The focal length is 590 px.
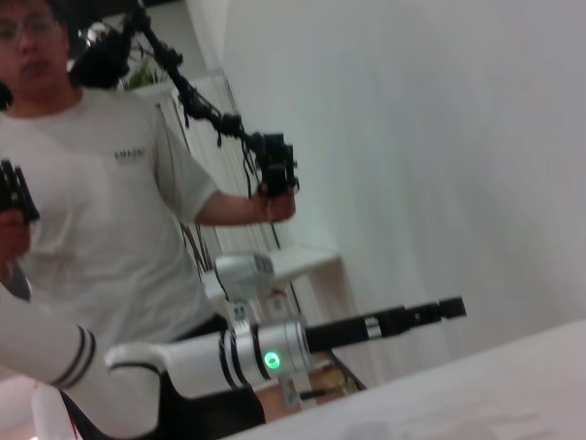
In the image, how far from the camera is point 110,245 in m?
1.167

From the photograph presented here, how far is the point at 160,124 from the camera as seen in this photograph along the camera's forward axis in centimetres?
128.9

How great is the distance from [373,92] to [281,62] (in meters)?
0.725

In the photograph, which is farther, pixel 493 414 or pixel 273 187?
pixel 273 187

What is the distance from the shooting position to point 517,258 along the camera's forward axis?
98.4cm

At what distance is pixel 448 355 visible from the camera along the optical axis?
4.488 ft

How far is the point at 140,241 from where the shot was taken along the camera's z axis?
120.0 centimetres

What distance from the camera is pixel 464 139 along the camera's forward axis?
103.7 centimetres

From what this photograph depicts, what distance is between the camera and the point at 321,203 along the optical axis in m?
2.039

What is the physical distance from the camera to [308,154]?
202.4 centimetres

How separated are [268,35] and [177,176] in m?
0.964

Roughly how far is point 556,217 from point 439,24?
389mm

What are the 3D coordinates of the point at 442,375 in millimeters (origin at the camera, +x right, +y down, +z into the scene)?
(215, 223, 841)

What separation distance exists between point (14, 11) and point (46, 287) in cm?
50.3

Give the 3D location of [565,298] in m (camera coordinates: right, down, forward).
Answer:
(0.415, 0.120, 0.896)

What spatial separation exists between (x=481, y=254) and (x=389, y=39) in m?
0.474

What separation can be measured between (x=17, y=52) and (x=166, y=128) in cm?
33.2

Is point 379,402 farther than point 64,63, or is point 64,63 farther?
point 64,63

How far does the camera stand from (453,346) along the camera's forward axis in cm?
133.0

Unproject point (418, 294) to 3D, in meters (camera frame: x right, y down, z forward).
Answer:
(0.309, 0.184, 1.441)

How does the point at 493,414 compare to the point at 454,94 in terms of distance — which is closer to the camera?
the point at 493,414
